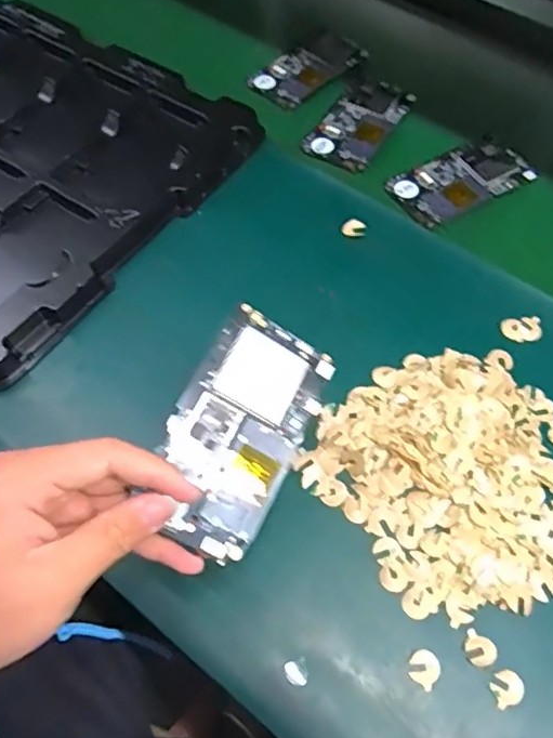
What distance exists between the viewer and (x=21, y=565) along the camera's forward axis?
259 millimetres

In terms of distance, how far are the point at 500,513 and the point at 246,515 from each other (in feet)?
0.563

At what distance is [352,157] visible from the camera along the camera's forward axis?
1.809 feet

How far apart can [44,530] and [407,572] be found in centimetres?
21.4

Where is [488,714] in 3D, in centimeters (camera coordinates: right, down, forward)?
(11.7, 19.1, 33.4)

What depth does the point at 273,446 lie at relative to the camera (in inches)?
12.78

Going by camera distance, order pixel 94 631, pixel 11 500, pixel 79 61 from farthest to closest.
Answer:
pixel 79 61, pixel 94 631, pixel 11 500

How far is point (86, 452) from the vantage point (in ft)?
0.896

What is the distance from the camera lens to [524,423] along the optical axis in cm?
41.6

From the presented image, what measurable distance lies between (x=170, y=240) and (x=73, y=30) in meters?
0.294

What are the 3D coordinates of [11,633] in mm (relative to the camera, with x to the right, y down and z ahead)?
(-113, 113, 259)

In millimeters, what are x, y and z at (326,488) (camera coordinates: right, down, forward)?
(33, 78, 396)

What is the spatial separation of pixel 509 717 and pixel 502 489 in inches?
5.07

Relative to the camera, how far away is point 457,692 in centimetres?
34.0

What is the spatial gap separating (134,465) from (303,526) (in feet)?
0.466

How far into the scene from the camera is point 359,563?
37.4cm

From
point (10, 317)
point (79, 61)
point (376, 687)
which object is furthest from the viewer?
point (79, 61)

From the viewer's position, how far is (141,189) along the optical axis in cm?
50.7

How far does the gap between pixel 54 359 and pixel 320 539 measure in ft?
0.778

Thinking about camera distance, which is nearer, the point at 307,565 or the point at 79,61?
the point at 307,565

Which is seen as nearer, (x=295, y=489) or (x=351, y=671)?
(x=351, y=671)

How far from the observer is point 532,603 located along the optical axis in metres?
0.359

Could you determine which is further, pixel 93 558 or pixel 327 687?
pixel 327 687
